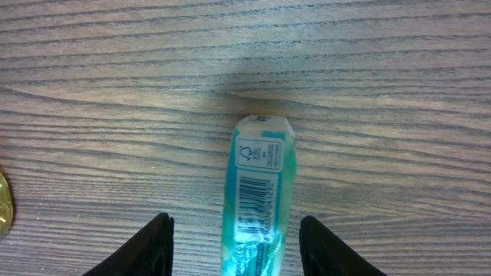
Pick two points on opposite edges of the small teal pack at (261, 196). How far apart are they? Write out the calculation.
Physical span ≈ 2.6 cm
Edges: (224, 193), (290, 200)
Span in the image = √((290 − 224)² + (200 − 193)²) = 66 px
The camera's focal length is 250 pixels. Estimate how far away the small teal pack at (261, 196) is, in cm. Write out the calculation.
Distance from the camera = focal length × physical span ÷ span in the image = 250 × 2.6 ÷ 66 = 9.8 cm
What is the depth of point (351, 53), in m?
0.14
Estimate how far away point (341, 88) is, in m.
0.14
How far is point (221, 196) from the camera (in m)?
0.16
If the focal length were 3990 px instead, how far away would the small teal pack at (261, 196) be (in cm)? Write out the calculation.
Distance from the camera = focal length × physical span ÷ span in the image = 3990 × 2.6 ÷ 66 = 157.2 cm
